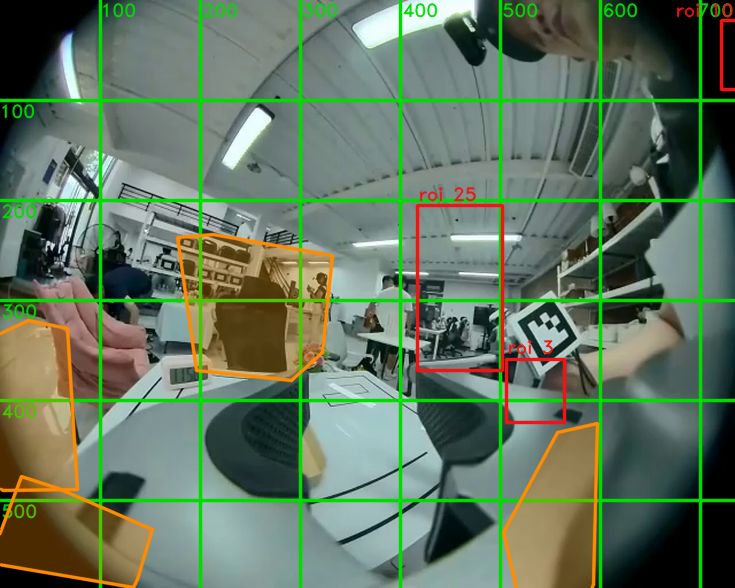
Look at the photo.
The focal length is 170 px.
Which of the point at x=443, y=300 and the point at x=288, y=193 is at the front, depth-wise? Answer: point at x=288, y=193
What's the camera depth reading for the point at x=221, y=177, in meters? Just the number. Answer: 2.2
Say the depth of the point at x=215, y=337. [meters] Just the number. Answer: 2.2
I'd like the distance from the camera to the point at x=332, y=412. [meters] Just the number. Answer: 0.4
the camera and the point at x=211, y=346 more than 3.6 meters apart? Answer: no
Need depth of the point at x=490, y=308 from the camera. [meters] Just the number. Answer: 4.5
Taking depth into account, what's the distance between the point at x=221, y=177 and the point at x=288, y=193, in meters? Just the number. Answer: 1.3
